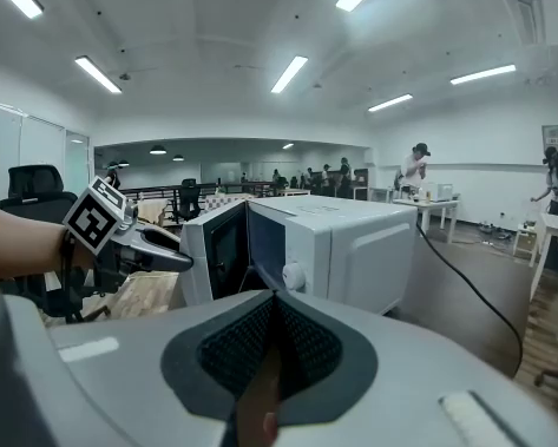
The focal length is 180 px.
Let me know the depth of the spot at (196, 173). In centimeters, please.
Roughly 482 cm.
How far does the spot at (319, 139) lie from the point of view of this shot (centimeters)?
I'd estimate 450 cm.
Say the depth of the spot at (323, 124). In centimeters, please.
That's 441 cm.
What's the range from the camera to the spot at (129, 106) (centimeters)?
The spot at (129, 106) sits about 278 cm away.
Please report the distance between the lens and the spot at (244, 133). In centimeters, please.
Close to 386 cm.
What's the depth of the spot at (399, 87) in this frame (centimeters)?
Roughly 308 cm.
